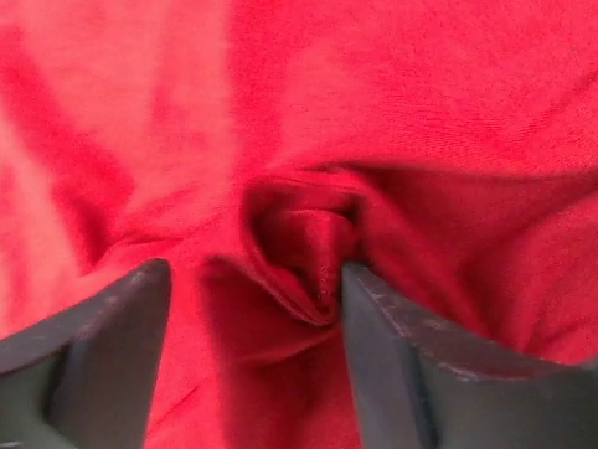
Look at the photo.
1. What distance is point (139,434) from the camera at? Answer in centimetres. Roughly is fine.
13 centimetres.
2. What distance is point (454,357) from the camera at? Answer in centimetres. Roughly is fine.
8 centimetres.
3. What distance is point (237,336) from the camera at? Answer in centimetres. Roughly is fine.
14 centimetres.
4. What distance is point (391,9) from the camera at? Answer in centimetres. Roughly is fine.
14 centimetres.
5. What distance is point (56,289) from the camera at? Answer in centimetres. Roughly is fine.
23 centimetres.
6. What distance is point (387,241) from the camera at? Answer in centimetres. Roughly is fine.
13 centimetres.
